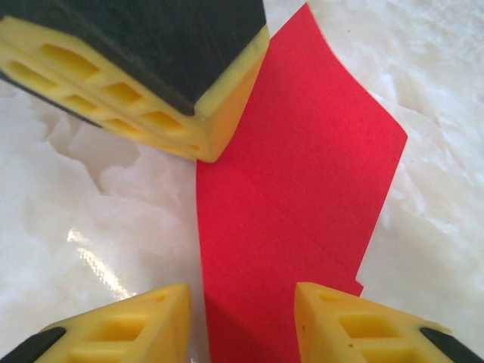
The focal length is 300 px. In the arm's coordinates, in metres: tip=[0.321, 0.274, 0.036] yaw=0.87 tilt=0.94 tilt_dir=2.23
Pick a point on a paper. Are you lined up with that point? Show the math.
Paper: at (302, 189)
Where the gripper would land if lowered vertically: (225, 303)
Error right in the picture ≈ 0.037 m
Error up in the picture ≈ 0.054 m
Picture right, in the arm's axes = (cos(yaw), sin(yaw)) = (cos(0.87), sin(0.87)) = (0.645, 0.764)
Picture up, in the arm's axes = (-sin(yaw), cos(yaw)) = (-0.764, 0.645)
Move = error right × picture right + error up × picture up = 0.037 × (0.645, 0.764) + 0.054 × (-0.764, 0.645) = (-0.017, 0.063) m
New position = tip + move = (0.321, 0.274) + (-0.017, 0.063) = (0.304, 0.337) m
Distance to move = √((-0.017)² + 0.063²) = 0.065 m
Lined up (within 0.02 m)? 0.065 ≥ 0.02, so no
